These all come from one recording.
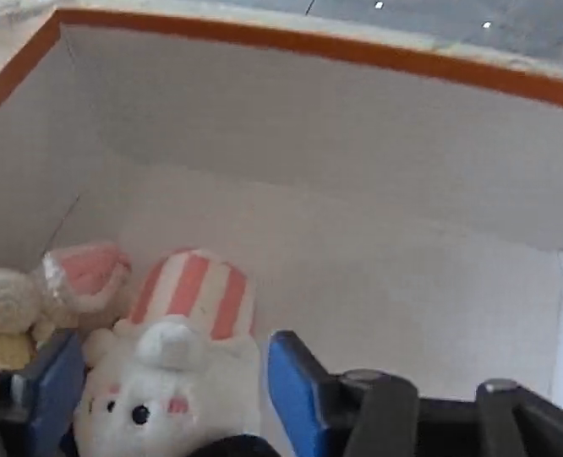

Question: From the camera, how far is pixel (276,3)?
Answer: ~122.9 centimetres.

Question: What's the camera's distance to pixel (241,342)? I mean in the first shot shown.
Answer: ~25.4 centimetres.

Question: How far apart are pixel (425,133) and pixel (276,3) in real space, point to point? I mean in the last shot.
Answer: ~101.2 centimetres.

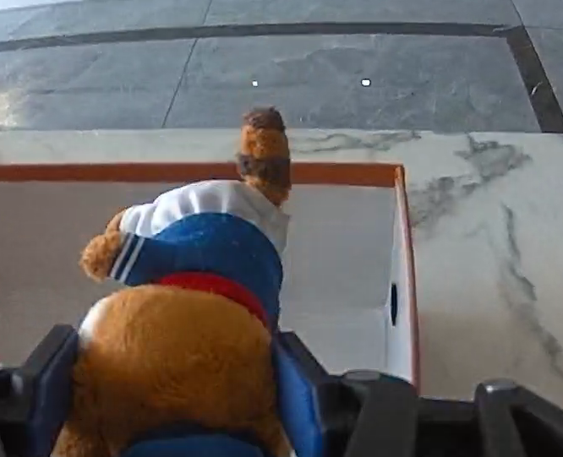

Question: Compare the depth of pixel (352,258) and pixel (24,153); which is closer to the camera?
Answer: Pixel (352,258).

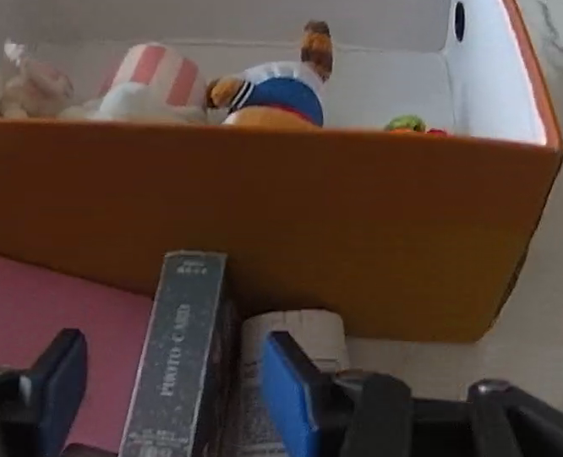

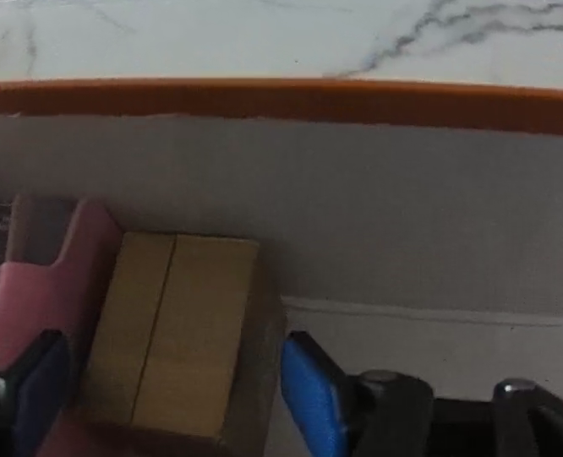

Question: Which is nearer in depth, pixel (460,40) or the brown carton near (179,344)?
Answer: The brown carton near (179,344).

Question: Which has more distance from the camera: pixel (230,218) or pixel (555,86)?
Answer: Pixel (555,86).

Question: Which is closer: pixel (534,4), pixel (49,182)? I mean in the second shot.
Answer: Pixel (49,182).

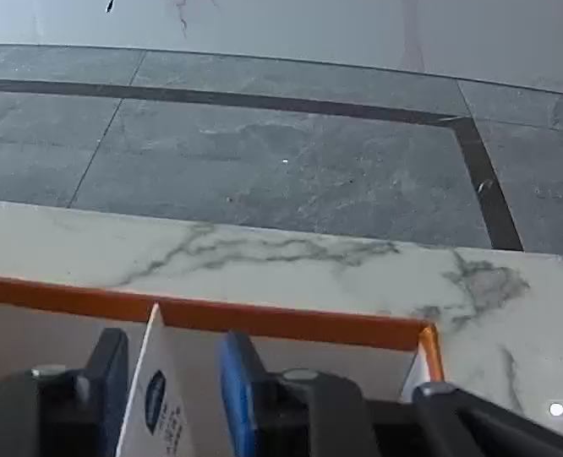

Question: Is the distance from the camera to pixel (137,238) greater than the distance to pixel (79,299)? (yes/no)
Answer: Yes.

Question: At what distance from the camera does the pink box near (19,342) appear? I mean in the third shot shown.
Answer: ~23.6 centimetres.

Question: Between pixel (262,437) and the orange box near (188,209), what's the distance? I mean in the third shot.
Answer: ~8.9 centimetres.

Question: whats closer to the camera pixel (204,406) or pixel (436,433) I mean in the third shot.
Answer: Pixel (436,433).

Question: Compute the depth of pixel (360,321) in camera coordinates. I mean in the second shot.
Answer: ~38.4 centimetres.

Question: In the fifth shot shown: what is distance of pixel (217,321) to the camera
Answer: ~21.0 centimetres.

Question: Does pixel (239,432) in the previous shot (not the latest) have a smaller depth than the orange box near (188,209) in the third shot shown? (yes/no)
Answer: Yes.

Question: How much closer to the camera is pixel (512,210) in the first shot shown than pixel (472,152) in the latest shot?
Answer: 97.4 centimetres.

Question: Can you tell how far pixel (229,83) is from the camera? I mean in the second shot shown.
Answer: ~132.0 centimetres.

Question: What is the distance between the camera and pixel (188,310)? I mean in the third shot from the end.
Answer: ~22.3 centimetres.

